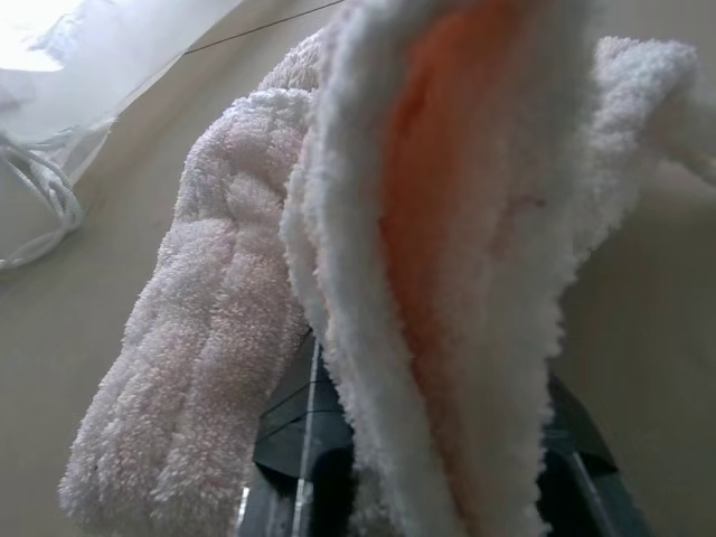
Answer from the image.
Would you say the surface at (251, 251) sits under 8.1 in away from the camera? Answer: Yes.
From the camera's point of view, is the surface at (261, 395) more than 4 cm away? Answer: Yes.
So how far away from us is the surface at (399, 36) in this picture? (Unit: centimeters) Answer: 5.4
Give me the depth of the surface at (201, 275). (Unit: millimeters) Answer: 90
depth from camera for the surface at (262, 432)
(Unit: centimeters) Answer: 6.1
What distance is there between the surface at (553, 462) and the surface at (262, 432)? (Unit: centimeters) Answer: 4.1
